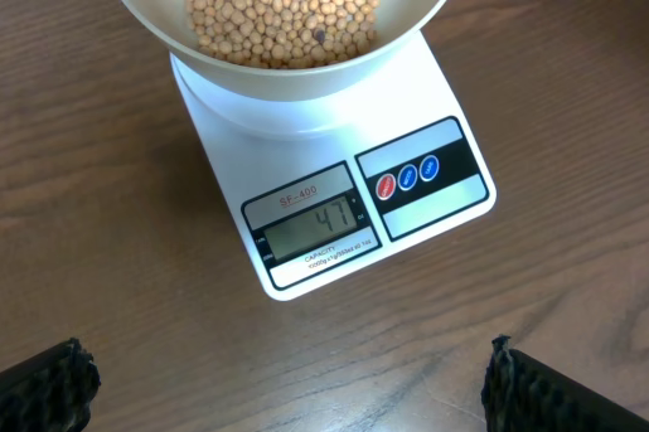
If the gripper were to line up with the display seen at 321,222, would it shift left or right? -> Right
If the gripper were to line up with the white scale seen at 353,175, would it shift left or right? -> Right
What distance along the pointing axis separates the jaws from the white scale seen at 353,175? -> 16.1 cm
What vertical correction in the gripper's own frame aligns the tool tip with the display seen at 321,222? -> Down 3.1 cm
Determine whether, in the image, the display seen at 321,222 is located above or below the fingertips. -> Above
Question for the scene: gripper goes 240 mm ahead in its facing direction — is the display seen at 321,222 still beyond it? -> No
